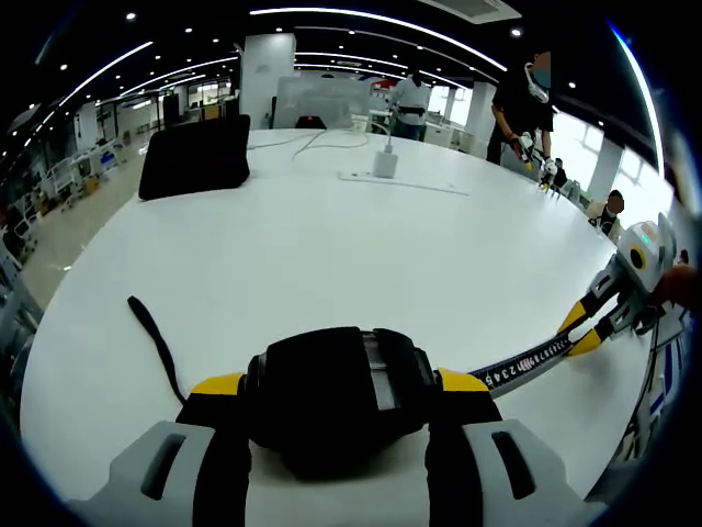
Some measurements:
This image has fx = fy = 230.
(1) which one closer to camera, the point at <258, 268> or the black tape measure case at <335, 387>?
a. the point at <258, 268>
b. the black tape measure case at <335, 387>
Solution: b. the black tape measure case at <335, 387>
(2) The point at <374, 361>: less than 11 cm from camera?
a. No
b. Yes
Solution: b. Yes
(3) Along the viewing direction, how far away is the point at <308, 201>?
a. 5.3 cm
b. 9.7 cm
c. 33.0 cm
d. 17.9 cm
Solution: c. 33.0 cm
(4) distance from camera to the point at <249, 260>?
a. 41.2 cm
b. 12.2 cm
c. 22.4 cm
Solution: c. 22.4 cm
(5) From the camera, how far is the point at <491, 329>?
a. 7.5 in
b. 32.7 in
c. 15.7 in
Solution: a. 7.5 in
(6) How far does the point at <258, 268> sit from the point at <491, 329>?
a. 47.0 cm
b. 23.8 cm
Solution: b. 23.8 cm
